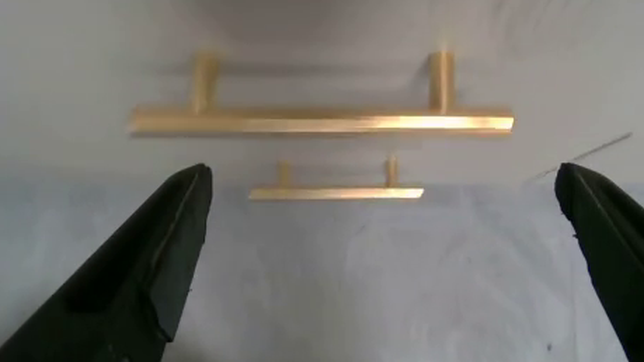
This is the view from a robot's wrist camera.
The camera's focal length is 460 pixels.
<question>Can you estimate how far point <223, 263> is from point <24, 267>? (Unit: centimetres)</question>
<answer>~26.7cm</answer>
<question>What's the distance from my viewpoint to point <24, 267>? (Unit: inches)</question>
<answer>~24.9in</answer>
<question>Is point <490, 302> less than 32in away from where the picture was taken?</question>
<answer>Yep</answer>
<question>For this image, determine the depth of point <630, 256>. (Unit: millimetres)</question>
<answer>~95mm</answer>
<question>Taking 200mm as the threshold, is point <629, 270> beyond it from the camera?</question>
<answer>Nope</answer>
